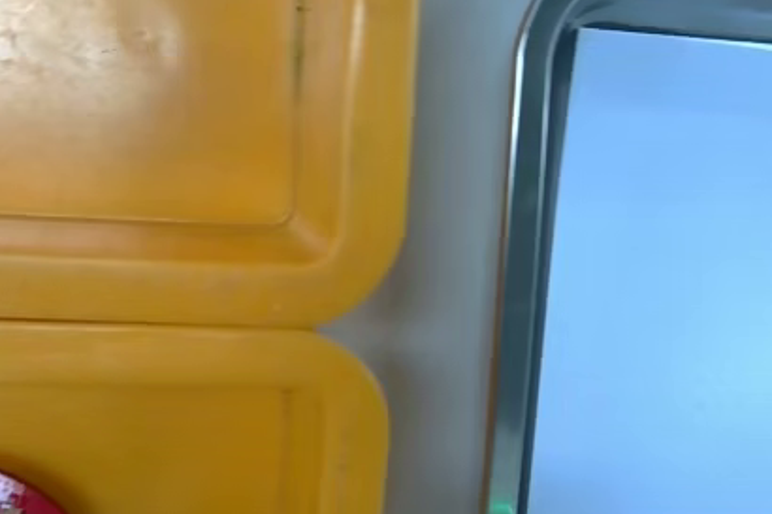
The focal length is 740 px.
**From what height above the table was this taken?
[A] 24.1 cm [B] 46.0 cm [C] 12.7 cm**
[A]

